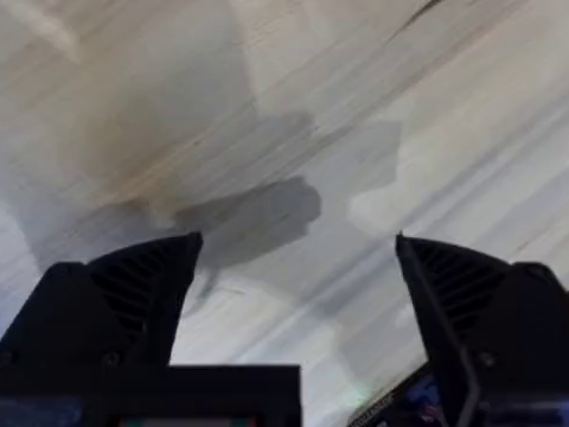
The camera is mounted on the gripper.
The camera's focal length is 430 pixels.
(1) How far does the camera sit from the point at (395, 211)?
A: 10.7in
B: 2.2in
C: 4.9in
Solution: A
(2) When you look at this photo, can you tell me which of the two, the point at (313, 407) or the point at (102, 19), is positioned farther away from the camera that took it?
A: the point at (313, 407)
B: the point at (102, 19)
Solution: A
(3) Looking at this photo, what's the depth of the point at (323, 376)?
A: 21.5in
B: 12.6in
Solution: B
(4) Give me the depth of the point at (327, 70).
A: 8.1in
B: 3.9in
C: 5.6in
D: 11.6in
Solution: A
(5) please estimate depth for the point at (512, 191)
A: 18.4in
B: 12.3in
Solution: B
